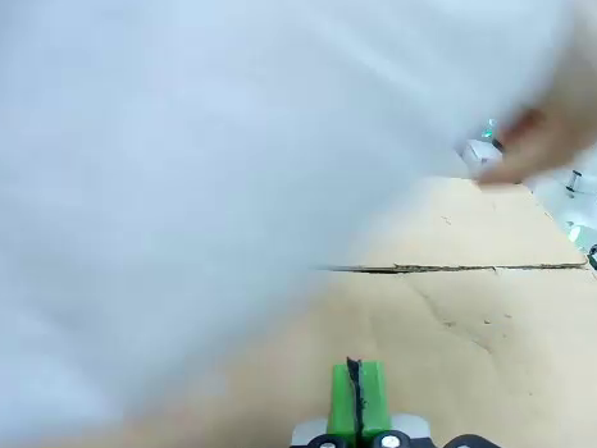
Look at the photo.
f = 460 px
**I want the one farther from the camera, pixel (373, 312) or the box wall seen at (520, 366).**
pixel (373, 312)

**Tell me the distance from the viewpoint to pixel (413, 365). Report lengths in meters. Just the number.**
0.184

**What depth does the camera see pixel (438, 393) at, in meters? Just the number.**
0.171

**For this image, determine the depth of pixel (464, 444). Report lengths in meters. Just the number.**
0.094

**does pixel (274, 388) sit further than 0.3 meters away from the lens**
Nope

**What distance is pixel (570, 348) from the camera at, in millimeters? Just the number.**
192

